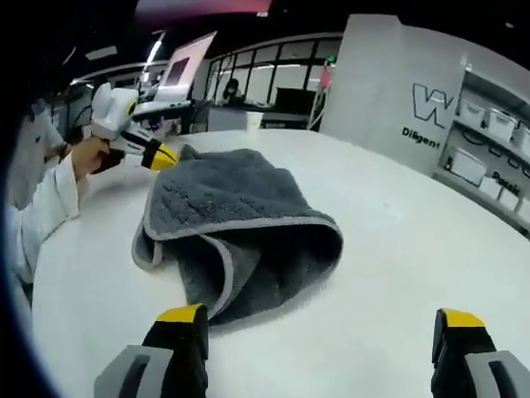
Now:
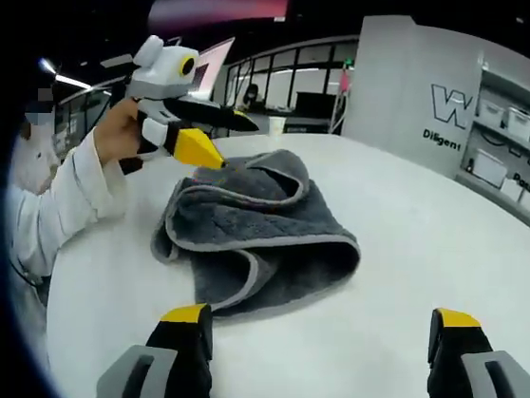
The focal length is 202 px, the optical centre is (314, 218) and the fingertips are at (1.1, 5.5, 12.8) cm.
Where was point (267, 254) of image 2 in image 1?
[245, 242]
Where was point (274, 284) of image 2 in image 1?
[260, 286]
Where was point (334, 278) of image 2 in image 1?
[317, 269]
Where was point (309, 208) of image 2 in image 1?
[285, 192]
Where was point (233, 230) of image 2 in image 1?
[208, 211]
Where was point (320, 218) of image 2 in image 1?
[297, 202]
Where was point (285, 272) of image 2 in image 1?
[270, 271]
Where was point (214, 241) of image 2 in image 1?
[189, 225]
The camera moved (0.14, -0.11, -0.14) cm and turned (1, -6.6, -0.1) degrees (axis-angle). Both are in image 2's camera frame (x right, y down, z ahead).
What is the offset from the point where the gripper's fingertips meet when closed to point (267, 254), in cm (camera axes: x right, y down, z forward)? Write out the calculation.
Match in image 1: (245, 242)
Lens distortion: small
Without the rotation = (245, 242) rotated by (-1, 6.6, 0.1) degrees = (270, 245)
Shift in y = 245 - 254 = -9 px, too small to triangulate
Depth by eye ≈ 16.7 cm
Right of the camera = (x - centre x) * depth / focal length = (267 - 314) * 16.7 / 202 = -3.9 cm
Down from the camera = (y - centre y) * depth / focal length = (254 - 218) * 16.7 / 202 = 3.0 cm
Offset = (right, down, depth) - fingertips = (-3.9, 3.0, 16.7) - (1.1, 5.5, 12.8) = (-5.0, -2.5, 3.9) cm
Between the fingers? no
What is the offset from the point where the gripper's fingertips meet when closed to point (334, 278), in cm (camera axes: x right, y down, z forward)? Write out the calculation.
Match in image 1: (317, 269)
Lens distortion: small
Without the rotation = (317, 269) rotated by (-1, 6.6, 0.1) degrees = (340, 273)
Shift in x = 340 - 334 = 6 px, too small to triangulate
Depth by eye ≈ 18.4 cm
Right of the camera ≈ 1.9 cm
Down from the camera ≈ 5.7 cm
Offset = (right, down, depth) - fingertips = (1.9, 5.7, 18.4) - (1.1, 5.5, 12.8) = (0.8, 0.2, 5.6) cm
Between the fingers? no
